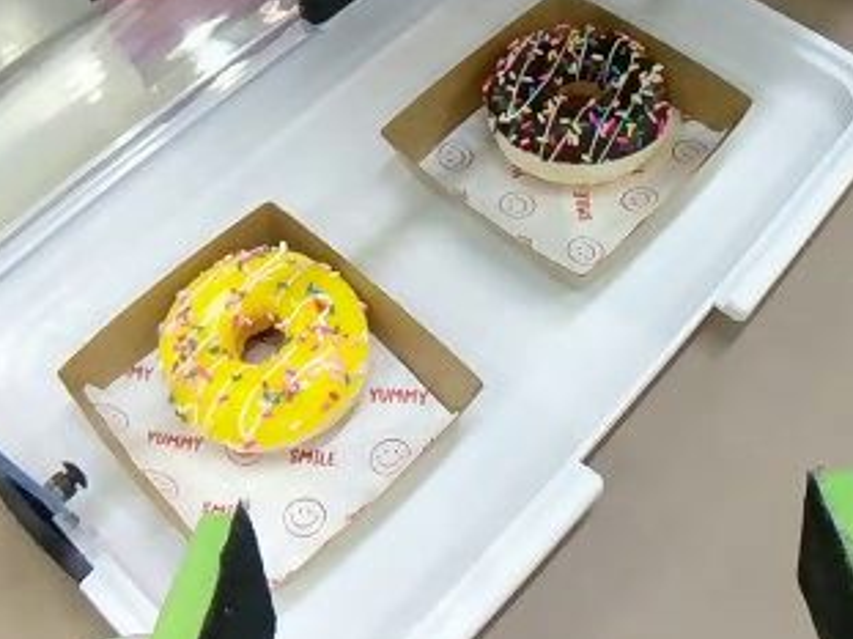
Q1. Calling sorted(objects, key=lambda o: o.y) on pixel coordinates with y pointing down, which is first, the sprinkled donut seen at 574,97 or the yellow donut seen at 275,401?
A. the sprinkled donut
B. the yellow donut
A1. A. the sprinkled donut

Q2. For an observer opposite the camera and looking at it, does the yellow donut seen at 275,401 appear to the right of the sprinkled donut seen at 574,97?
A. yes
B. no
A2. A. yes

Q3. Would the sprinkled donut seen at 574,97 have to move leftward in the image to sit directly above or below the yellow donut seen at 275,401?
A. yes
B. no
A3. A. yes

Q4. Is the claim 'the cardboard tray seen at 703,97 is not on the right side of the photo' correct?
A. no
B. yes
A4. A. no

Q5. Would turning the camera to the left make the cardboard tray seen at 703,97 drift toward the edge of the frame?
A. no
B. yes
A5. B. yes

